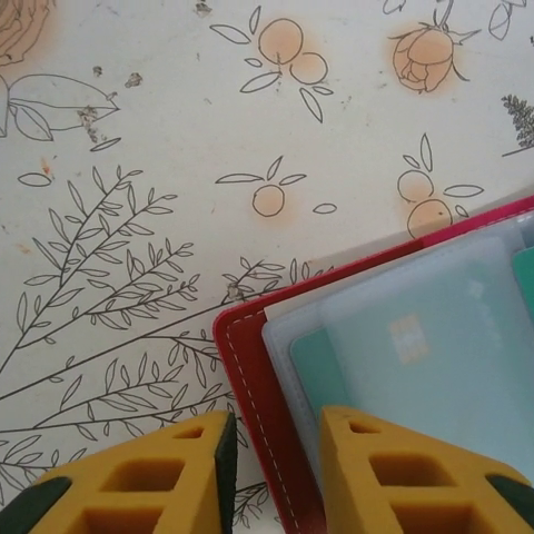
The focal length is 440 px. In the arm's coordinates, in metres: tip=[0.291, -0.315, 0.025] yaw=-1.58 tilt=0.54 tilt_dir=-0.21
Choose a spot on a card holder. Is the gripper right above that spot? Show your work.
Card holder: pixel (355, 347)
Spot straight below the gripper: (270, 414)
Gap right in the picture ≈ 0.019 m
Gap up in the picture ≈ 0.017 m
Picture right, in the arm's axes = (cos(yaw), sin(yaw)) = (cos(-1.58), sin(-1.58)) = (-0.009, -1.000)
Picture up, in the arm's axes = (-sin(yaw), cos(yaw)) = (1.000, -0.009)
Move = gap right × picture right + gap up × picture up = 0.019 × (-0.009, -1.000) + 0.017 × (1.000, -0.009) = (0.017, -0.019) m
Target = tip + move = (0.291, -0.315) + (0.017, -0.019) = (0.308, -0.334) m
Distance to move = √(0.017² + (-0.019)²) = 0.025 m
Lined up (within 0.02 m)? 0.025 ≥ 0.02, so no
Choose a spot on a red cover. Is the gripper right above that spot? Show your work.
Red cover: pixel (239, 325)
Spot straight below the gripper: (270, 414)
Gap right in the picture ≈ -0.007 m
Gap up in the picture ≈ 0.022 m
Picture right, in the arm's axes = (cos(yaw), sin(yaw)) = (cos(-1.58), sin(-1.58)) = (-0.009, -1.000)
Picture up, in the arm's axes = (-sin(yaw), cos(yaw)) = (1.000, -0.009)
Move = gap right × picture right + gap up × picture up = -0.007 × (-0.009, -1.000) + 0.022 × (1.000, -0.009) = (0.022, 0.007) m
Target = tip + move = (0.291, -0.315) + (0.022, 0.007) = (0.313, -0.308) m
Distance to move = √(0.022² + 0.007²) = 0.023 m
Lined up (within 0.02 m)? 0.023 ≥ 0.02, so no
